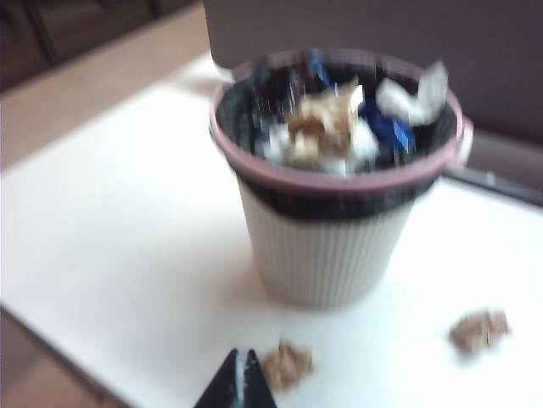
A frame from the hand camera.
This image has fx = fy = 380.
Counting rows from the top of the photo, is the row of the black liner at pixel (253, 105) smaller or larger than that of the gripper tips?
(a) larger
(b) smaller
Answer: (b)
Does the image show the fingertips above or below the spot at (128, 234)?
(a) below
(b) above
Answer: (a)
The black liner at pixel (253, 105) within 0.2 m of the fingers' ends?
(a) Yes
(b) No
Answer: (b)
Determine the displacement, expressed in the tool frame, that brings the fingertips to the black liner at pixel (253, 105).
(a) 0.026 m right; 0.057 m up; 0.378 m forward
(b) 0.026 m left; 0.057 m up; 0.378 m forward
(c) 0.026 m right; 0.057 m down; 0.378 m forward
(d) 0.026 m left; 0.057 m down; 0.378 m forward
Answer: (d)
